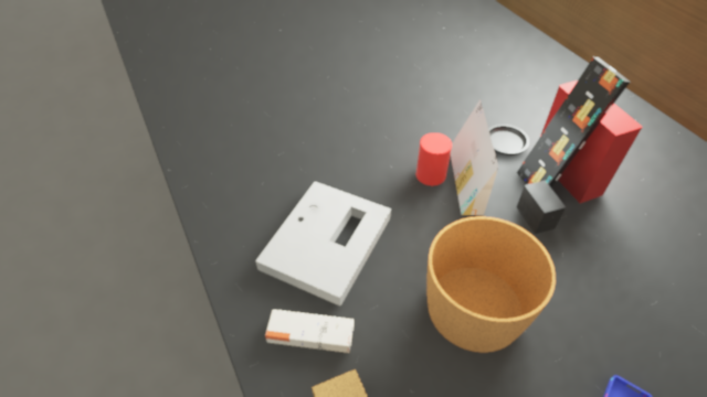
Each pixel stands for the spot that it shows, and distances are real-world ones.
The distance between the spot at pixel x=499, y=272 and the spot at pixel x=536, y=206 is 115 millimetres.
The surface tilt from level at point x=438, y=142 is 0°.
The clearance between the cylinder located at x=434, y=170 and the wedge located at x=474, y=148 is 14 millimetres.
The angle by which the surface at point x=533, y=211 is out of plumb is 0°.
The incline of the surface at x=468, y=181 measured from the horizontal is 72°.
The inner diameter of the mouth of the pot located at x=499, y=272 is 136 millimetres.
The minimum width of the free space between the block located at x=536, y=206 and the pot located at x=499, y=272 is 91 millimetres.
